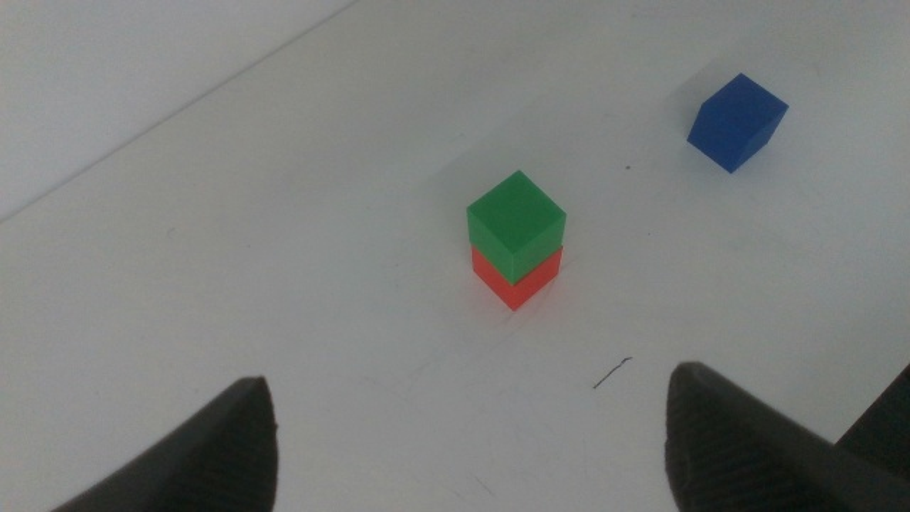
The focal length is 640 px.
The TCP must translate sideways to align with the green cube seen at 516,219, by 3.8 cm right.
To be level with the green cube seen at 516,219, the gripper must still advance 30.5 cm.
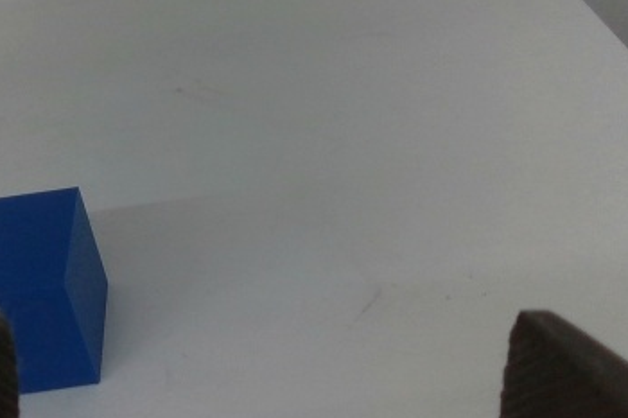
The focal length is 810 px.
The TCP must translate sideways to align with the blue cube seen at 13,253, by 7.2 cm left.
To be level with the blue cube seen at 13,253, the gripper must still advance 13.4 cm.
